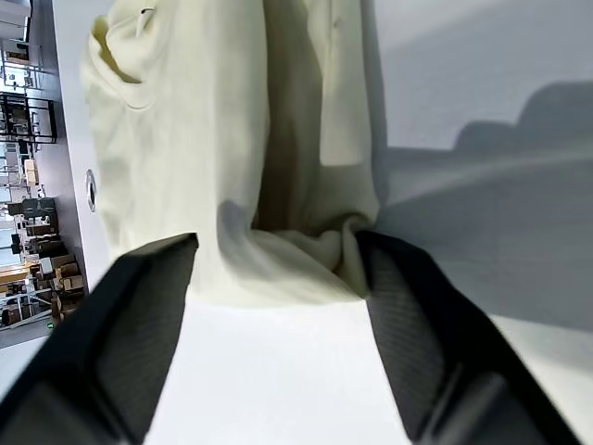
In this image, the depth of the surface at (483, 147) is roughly 7.2 centimeters.
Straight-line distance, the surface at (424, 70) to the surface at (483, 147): 2.7 centimeters.
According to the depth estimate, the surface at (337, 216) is 9.0 centimeters from the camera.
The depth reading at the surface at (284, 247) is 8.8 centimeters.
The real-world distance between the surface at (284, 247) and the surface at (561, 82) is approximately 7.8 centimeters.
